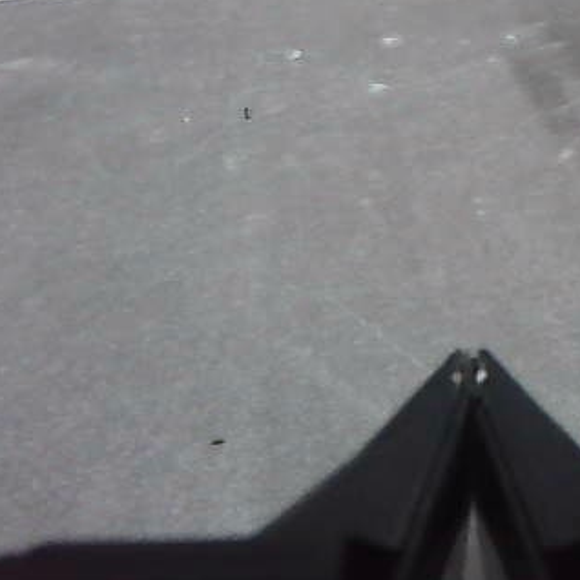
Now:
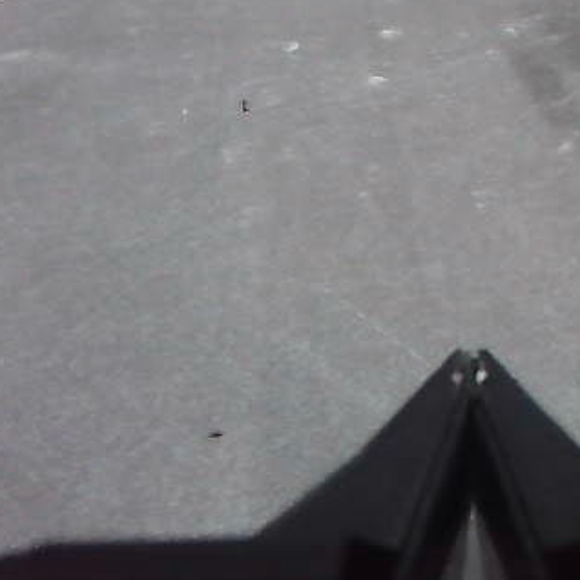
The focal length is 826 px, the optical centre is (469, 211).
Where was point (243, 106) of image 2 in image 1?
[245, 114]
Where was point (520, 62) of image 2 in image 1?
[521, 70]
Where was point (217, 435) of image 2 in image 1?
[219, 442]
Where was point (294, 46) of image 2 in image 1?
[296, 54]
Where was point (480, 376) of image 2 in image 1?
on the gripper
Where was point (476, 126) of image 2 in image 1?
[477, 134]
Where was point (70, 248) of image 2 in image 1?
[72, 256]
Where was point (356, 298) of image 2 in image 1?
[357, 305]
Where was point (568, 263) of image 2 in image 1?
[568, 270]
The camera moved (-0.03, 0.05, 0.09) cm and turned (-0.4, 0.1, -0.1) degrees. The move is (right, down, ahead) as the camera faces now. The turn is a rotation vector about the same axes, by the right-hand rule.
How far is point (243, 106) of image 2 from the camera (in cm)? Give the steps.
In image 1: (245, 114)
Lens distortion: small
Corrected for the turn = (245, 114) rotated by (0.4, -0.1, 0.1) degrees = (243, 108)
Disparity in y = 108 - 106 = 2 px, too small to triangulate
Depth ≈ 47.2 cm
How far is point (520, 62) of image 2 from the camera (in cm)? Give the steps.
In image 1: (521, 70)
Lens distortion: small
Corrected for the turn = (521, 70) rotated by (0.4, -0.1, 0.1) degrees = (520, 64)
Disparity in y = 64 - 62 = 2 px, too small to triangulate
Depth ≈ 49.9 cm
